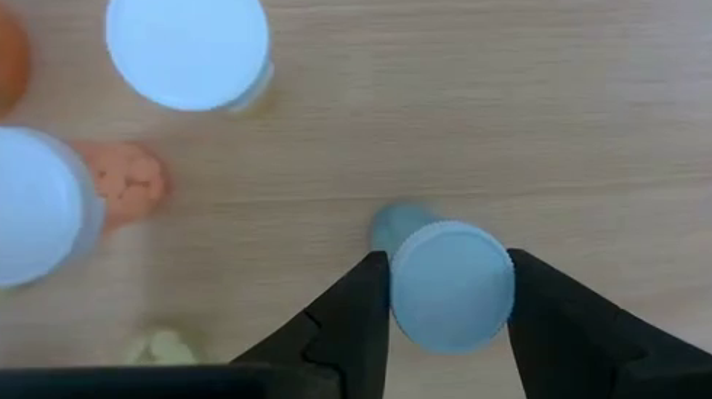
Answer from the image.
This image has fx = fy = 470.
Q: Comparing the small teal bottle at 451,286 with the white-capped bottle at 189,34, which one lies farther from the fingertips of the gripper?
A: the white-capped bottle
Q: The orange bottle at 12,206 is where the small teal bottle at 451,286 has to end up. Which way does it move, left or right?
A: left
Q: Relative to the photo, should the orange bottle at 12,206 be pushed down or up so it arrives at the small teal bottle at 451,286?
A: down
